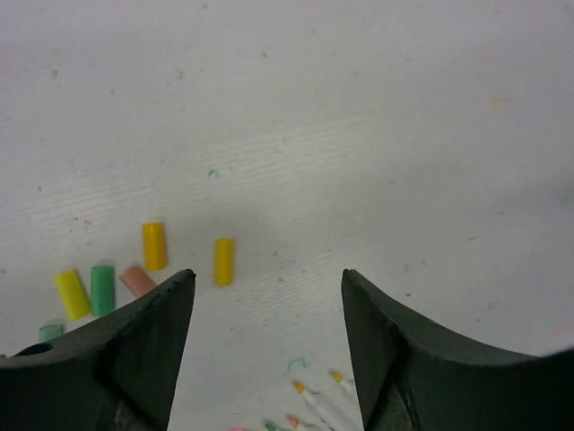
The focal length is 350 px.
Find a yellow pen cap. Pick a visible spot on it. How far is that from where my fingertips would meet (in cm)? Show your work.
Where the fingertips would meet: pixel (273, 276), depth ≈ 14.8 cm
Yellow pen cap: pixel (76, 305), depth ≈ 21.3 cm
Forward = object depth − fingertip depth = 21.3 − 14.8 = 6.5 cm
Right of the fingertips ≈ -12.5 cm
Down from the fingertips ≈ 2.9 cm
Straight-line distance = √(forward² + right² + down²) = √(6.5² + (-12.5)² + 2.9²) = 14.4 cm
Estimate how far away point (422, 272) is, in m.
0.268
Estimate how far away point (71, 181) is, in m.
0.217
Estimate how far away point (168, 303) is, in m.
0.114
